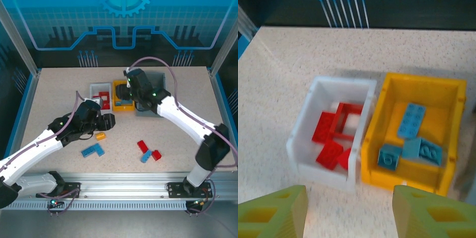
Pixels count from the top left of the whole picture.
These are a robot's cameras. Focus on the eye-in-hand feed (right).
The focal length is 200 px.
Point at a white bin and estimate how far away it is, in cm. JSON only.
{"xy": [297, 149], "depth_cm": 34.0}
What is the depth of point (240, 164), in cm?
42.9
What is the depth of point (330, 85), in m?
0.369
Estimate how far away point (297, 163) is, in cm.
34.0
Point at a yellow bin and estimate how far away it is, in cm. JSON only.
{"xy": [412, 176], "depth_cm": 32.1}
